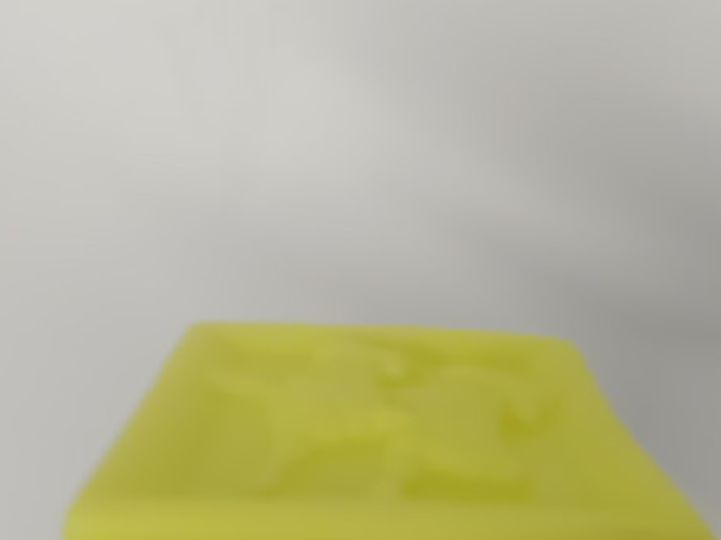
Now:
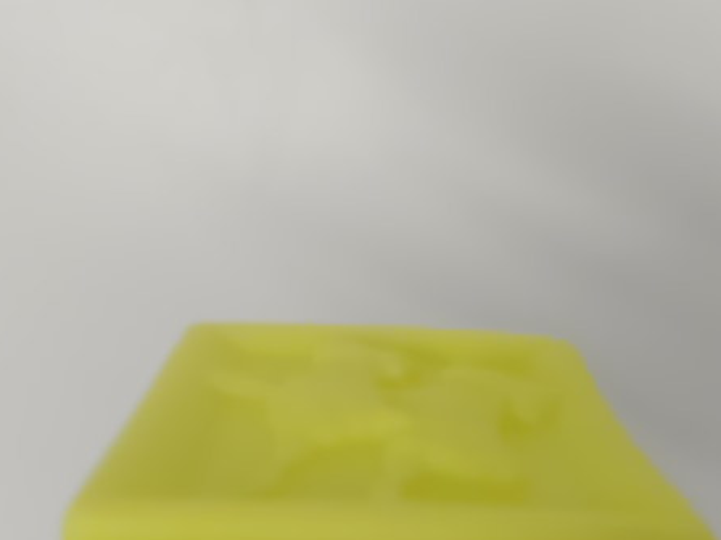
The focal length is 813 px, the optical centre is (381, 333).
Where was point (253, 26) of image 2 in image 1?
[221, 7]
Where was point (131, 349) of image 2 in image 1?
[76, 403]
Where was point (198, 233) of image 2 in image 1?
[156, 263]
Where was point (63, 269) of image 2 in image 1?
out of view
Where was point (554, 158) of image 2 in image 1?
[594, 170]
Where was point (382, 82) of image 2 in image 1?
[381, 77]
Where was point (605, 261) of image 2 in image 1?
[656, 296]
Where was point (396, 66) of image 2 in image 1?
[399, 57]
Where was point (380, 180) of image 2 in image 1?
[380, 198]
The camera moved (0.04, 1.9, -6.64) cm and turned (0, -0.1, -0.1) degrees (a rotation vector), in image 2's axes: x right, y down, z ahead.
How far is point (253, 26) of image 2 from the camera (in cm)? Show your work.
Same point in image 1: (221, 7)
Lens distortion: small
With the camera's turn undone = (221, 7) rotated by (0, 0.1, 0.1) degrees = (223, 7)
Shift in x = 223 - 253 = -30 px
Pixels from centre = 223 - 381 = -158 px
Depth = (focal length · move right - pixels from centre · move ahead) / shift = (813 · 0.04 - (-158) · (-6.64)) / (-30) = (32.52 - 1049.12) / (-30) = -1016.6 / (-30) = 33.9 cm
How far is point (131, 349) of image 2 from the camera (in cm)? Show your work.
Same point in image 1: (76, 403)
Lens distortion: small
With the camera's turn undone = (76, 403) rotated by (0, 0.1, 0.1) degrees = (77, 402)
Shift in x = 77 - 131 = -54 px
Pixels from centre = 77 - 381 = -304 px
Depth = (focal length · move right - pixels from centre · move ahead) / shift = (813 · 0.04 - (-304) · (-6.64)) / (-54) = (32.52 - 2018.56) / (-54) = -1986.04 / (-54) = 36.8 cm
